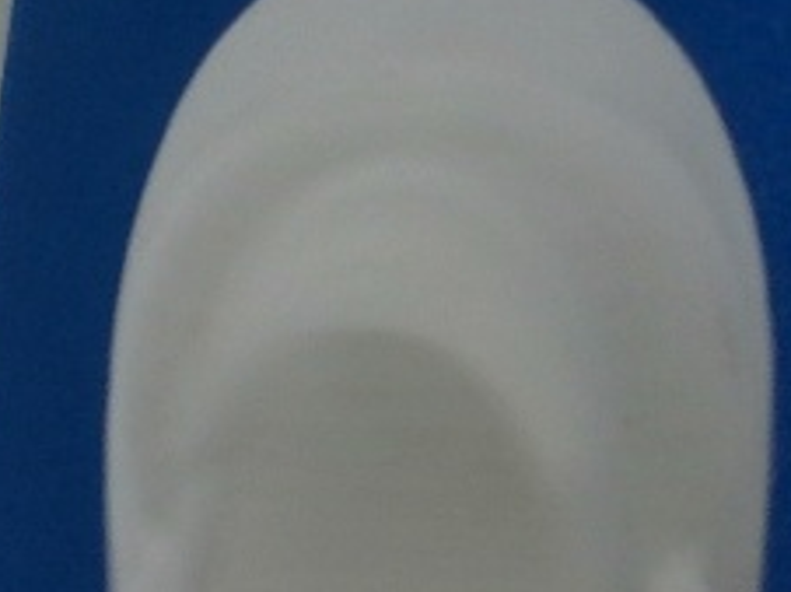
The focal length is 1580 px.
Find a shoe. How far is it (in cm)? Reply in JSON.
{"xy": [432, 467], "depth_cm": 13.8}
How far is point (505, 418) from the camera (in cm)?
13.8
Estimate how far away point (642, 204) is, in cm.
14.9
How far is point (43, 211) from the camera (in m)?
0.15
